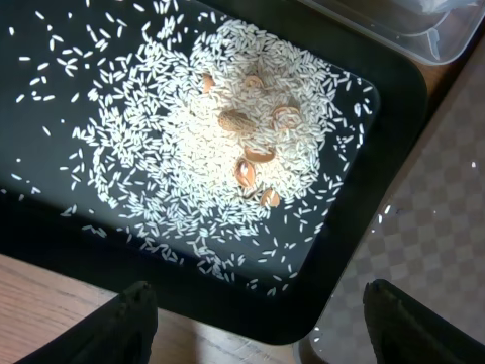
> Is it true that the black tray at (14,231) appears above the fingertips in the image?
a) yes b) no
a) yes
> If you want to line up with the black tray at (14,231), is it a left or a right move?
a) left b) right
a) left
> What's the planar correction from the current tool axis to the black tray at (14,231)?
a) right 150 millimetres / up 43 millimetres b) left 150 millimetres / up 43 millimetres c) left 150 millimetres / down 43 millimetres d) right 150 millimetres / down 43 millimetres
c) left 150 millimetres / down 43 millimetres
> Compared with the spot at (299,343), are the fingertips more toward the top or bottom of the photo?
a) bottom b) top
b) top
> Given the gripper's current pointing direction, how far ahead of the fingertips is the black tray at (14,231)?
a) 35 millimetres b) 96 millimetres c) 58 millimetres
b) 96 millimetres
